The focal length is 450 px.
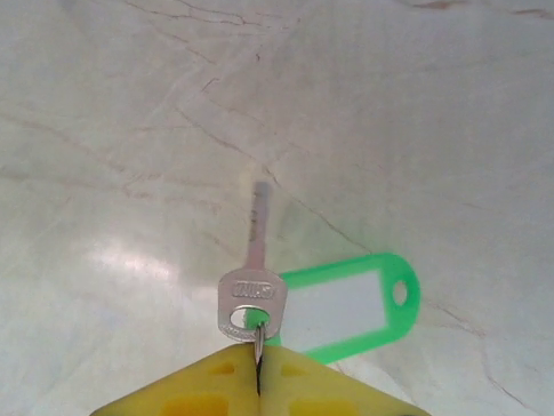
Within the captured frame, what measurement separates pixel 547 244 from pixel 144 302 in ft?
0.37

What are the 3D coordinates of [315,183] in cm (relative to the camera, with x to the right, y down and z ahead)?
(1.0, -0.6, 11.8)

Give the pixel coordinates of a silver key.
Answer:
[254,294]

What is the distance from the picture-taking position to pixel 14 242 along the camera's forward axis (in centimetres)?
12.2

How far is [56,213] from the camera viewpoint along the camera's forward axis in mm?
119

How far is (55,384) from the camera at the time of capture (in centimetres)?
13.4

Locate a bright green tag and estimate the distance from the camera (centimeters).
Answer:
(347,309), 12.8 centimeters

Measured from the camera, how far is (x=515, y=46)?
110 millimetres

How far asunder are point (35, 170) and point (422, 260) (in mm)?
107

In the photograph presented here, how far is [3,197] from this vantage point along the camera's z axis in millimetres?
118

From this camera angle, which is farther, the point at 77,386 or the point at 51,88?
the point at 77,386

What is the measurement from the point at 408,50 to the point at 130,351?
112 millimetres

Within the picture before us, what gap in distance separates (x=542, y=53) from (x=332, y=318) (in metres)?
0.09

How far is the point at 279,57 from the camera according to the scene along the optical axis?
0.360 ft

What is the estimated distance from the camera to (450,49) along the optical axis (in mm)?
110

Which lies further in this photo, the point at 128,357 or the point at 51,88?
the point at 128,357

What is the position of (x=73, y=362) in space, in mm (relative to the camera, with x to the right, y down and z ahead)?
(-61, 47, 132)

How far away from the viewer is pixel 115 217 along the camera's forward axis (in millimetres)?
120
